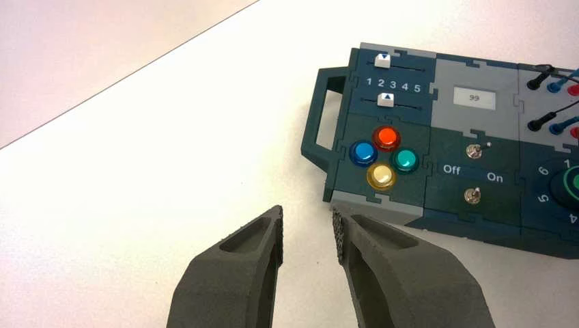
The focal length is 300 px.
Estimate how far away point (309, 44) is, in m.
0.514
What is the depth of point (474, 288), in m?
0.070
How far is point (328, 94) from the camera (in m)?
0.477
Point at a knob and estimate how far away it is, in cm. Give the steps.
Position in the image: (563, 186)
Opposite edges: (564, 170), (564, 206)
Size in pixels = 206 - 170 = 36 px
True size ≈ 3.7 cm
Distance from the camera = focal length × true size / size in pixels = 300 × 3.7 / 36 = 30.8 cm
